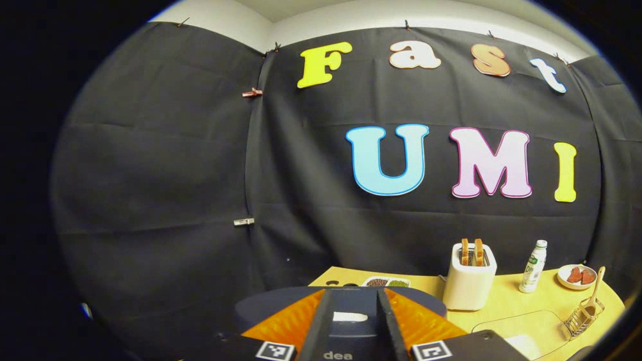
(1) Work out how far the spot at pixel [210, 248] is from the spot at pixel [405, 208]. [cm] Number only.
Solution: 82.2
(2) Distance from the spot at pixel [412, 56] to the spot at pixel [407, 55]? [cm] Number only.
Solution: 2.7
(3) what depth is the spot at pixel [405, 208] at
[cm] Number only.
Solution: 70.9
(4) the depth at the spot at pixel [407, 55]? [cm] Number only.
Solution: 72.8
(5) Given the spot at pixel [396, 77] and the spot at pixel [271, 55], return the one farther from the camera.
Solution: spot at pixel [271, 55]
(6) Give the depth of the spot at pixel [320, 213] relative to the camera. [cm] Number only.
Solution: 80.2
